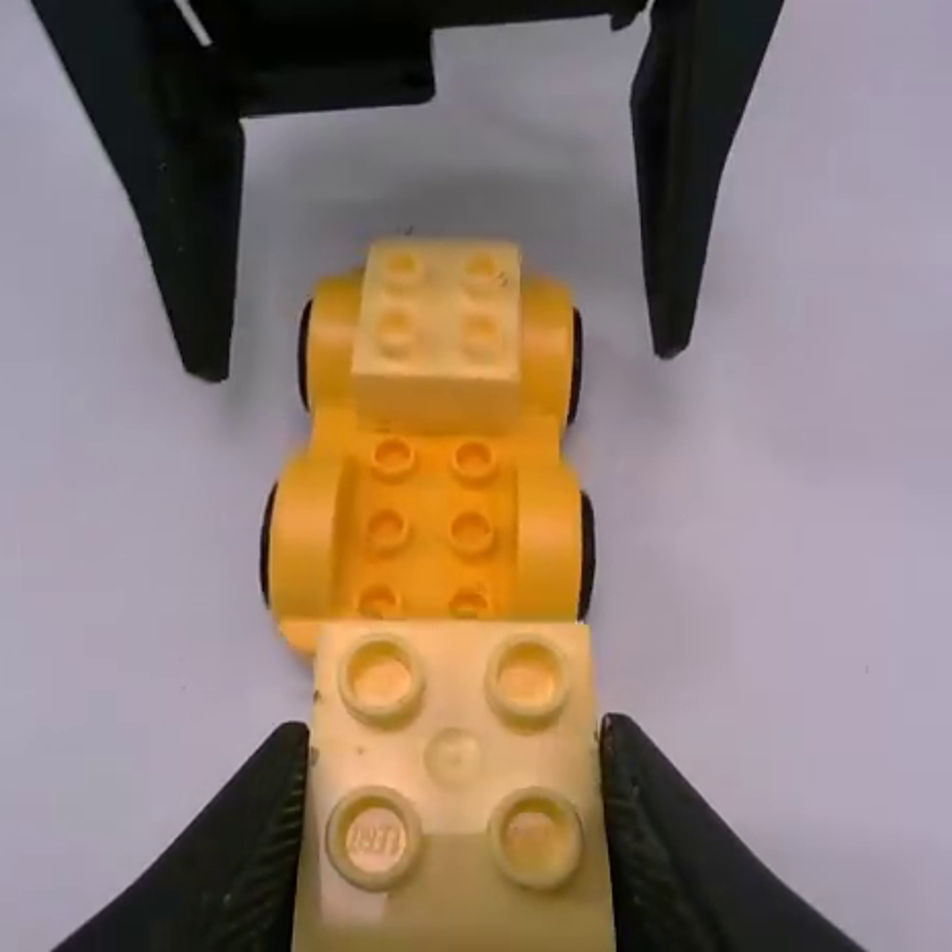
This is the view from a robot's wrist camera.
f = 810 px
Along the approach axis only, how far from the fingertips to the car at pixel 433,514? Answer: Around 6.4 cm forward.
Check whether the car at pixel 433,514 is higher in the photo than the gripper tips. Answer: Yes.
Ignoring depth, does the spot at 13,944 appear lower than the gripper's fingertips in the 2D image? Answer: Yes.
